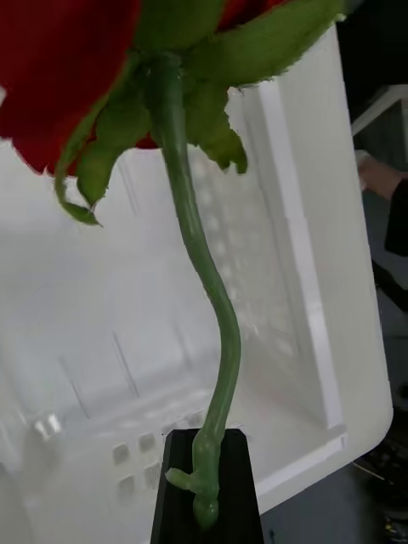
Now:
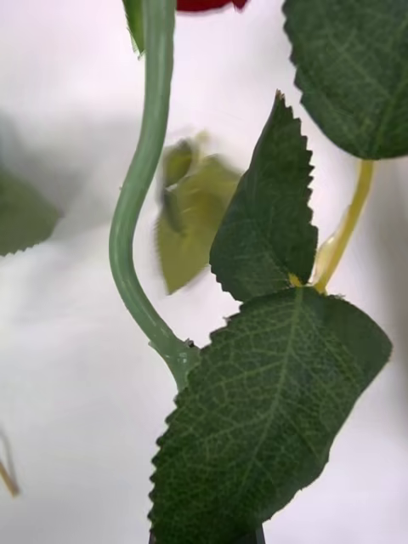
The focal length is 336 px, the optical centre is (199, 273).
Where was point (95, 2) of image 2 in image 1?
out of view
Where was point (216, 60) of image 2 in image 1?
out of view
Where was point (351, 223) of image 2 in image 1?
out of view
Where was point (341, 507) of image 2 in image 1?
out of view
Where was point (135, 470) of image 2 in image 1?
out of view
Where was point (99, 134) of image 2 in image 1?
out of view
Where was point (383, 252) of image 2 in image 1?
out of view
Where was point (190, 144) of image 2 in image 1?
out of view
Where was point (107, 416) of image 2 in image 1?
out of view
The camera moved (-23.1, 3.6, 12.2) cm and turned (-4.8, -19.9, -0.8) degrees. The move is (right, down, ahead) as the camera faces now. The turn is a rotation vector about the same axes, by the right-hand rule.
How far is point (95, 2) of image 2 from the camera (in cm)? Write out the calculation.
Match in image 1: out of view, so can't triangulate
Depth ≈ 17.9 cm
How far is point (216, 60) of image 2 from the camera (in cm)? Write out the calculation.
Match in image 1: out of view, so can't triangulate
Depth ≈ 18.4 cm
